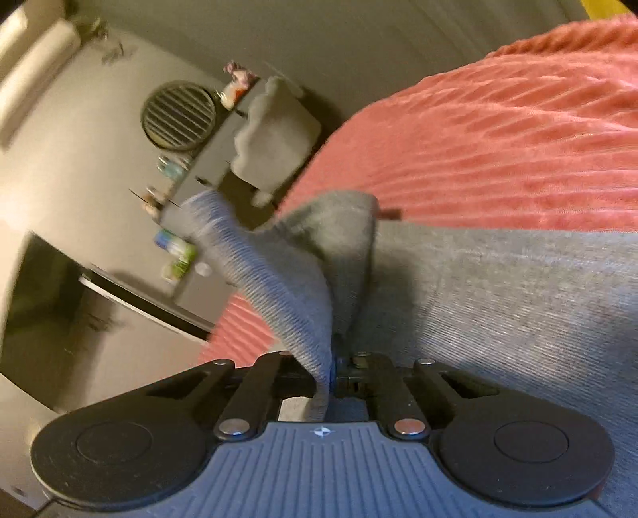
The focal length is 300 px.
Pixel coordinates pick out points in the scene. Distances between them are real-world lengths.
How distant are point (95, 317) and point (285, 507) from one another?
201.9 cm

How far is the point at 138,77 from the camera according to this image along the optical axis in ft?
4.29

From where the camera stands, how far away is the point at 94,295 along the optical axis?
1.40 m

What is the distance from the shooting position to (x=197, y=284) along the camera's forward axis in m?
1.28

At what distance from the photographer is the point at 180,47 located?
4.195 feet

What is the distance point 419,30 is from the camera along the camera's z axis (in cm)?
68.7

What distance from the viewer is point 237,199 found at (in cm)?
137.5

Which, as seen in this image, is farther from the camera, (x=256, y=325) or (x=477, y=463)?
(x=256, y=325)

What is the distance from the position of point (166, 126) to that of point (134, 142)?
0.21m

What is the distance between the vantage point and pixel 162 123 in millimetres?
1434

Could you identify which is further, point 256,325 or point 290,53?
point 290,53

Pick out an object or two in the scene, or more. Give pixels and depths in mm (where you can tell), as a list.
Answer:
- pale chair (275, 143): 1131 mm
- pant leg (279, 287)

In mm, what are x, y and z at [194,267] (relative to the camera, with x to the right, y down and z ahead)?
(-593, -15, 1274)

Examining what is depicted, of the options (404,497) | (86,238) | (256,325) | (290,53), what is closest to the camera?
(404,497)

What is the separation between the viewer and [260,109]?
103.4 centimetres

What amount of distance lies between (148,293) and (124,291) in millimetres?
258

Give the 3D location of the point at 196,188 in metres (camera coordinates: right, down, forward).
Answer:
(-0.587, -0.383, 1.251)

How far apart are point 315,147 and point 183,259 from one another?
0.90 m
